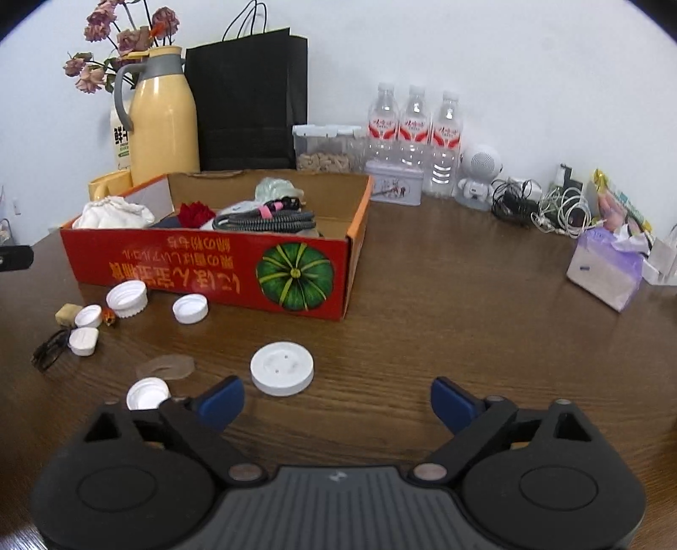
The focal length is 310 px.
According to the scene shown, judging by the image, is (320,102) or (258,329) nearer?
(258,329)

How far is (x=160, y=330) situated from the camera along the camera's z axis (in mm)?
229

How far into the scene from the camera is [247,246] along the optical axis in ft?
0.72

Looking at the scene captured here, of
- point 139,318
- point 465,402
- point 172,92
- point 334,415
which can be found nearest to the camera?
point 465,402

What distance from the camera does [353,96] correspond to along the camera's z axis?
1.812 ft

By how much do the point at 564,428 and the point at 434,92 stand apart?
25.89 inches

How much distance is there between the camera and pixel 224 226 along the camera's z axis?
0.24m

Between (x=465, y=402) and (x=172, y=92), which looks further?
(x=172, y=92)

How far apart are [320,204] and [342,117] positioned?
304 millimetres

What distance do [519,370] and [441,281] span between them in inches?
5.21

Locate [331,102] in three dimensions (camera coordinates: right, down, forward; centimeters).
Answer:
(-1.8, -43.0, 56.8)

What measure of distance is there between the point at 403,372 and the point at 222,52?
65.8 centimetres

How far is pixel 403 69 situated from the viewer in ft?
1.63

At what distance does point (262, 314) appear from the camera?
253mm

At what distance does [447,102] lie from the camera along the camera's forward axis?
1.632ft

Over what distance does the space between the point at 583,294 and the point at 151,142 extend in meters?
0.71

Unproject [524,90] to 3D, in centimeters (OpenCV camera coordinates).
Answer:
(38.7, -45.0, 45.6)

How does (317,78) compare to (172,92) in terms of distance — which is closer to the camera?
(172,92)

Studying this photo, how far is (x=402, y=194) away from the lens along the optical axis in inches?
20.69

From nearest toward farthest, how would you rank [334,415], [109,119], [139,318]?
[334,415]
[139,318]
[109,119]

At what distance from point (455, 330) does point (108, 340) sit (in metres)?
0.29

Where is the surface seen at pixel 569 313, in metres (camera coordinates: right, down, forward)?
(0.254, 0.009, 0.280)

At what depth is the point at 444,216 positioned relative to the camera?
0.50 meters
